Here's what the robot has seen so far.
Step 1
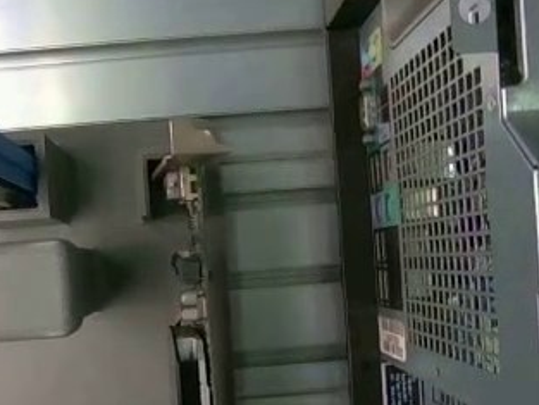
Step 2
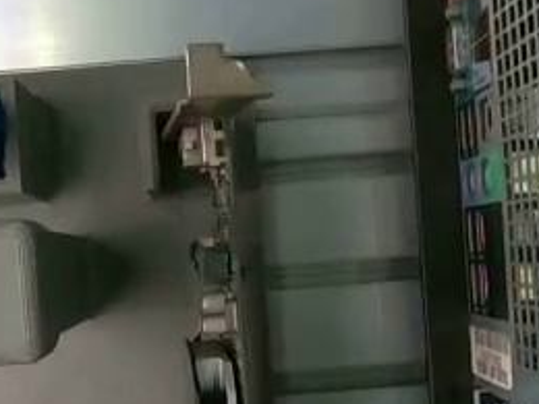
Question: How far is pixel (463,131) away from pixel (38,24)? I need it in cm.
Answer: About 16 centimeters.

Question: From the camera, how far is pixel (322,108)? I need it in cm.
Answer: About 31 centimeters.

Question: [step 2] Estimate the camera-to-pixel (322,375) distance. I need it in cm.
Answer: About 31 centimeters.

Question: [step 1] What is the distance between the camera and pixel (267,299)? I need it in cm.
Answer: About 34 centimeters.

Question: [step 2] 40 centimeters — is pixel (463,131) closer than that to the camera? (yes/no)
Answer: Yes.

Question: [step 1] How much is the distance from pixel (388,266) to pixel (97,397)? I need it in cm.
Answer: About 15 centimeters.

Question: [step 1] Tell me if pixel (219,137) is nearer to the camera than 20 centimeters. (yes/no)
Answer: No.

